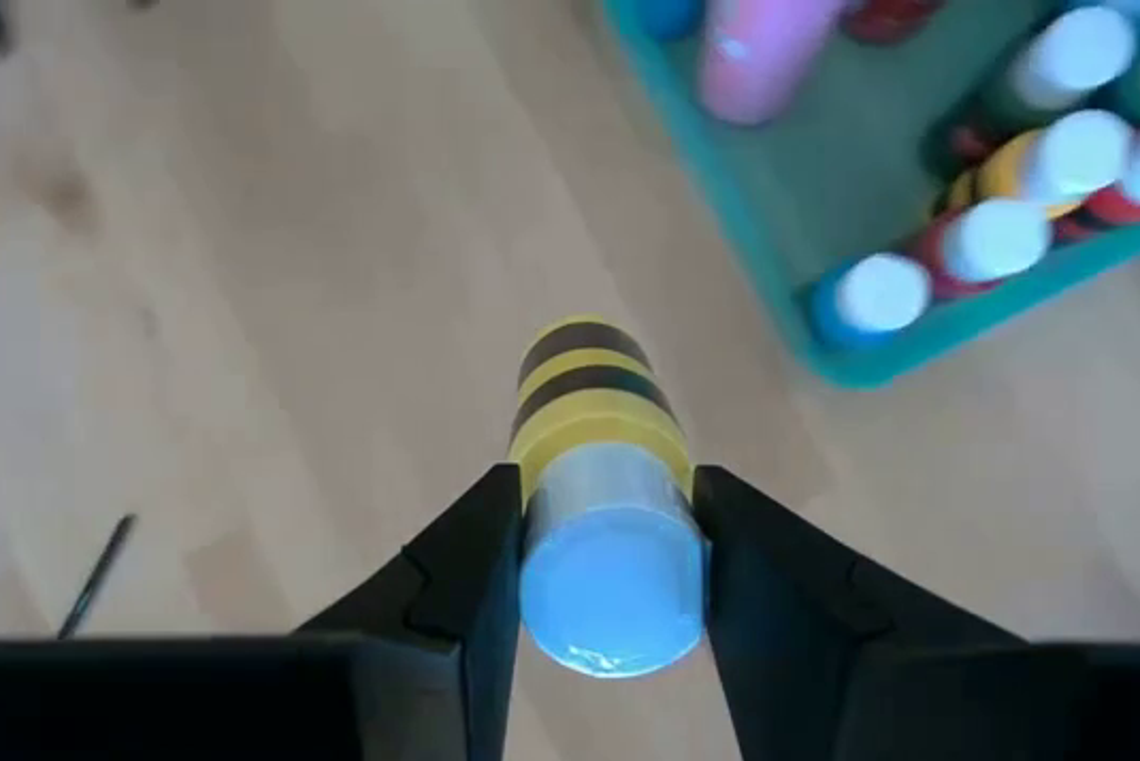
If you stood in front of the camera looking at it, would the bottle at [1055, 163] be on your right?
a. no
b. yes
a.
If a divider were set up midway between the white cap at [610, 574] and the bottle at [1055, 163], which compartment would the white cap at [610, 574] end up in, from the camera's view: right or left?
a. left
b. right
a.
